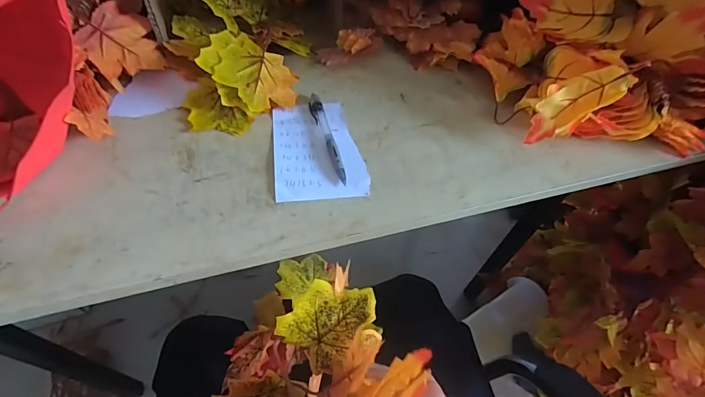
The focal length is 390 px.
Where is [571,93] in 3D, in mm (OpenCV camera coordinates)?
(225, -108, 397)

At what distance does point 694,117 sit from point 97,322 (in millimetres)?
1278

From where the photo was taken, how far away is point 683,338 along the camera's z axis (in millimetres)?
490

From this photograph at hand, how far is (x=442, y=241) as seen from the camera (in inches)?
45.94

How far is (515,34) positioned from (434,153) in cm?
18.4

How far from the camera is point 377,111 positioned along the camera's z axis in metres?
0.461

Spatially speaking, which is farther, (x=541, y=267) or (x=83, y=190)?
(x=541, y=267)

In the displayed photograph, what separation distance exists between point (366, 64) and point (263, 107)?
163 mm

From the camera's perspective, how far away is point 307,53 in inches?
19.60

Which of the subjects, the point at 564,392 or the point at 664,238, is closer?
the point at 564,392

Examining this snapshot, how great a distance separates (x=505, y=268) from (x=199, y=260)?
87.7cm

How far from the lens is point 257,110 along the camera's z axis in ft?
1.394

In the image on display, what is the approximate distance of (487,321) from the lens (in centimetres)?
87.5

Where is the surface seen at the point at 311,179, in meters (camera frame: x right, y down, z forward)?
(-0.042, -0.020, 0.394)

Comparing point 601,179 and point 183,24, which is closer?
point 601,179

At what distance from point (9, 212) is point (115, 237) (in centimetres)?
10.0

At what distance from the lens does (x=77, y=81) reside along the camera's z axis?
0.380 meters

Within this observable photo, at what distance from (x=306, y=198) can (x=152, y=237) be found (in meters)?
0.141

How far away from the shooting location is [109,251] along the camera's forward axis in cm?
33.6

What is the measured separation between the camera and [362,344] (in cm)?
32.2

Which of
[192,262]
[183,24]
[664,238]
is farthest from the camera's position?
[664,238]

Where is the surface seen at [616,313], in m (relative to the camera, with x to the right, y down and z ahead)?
(0.376, 0.164, 0.551)

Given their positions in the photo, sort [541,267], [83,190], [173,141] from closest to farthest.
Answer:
[83,190] < [173,141] < [541,267]
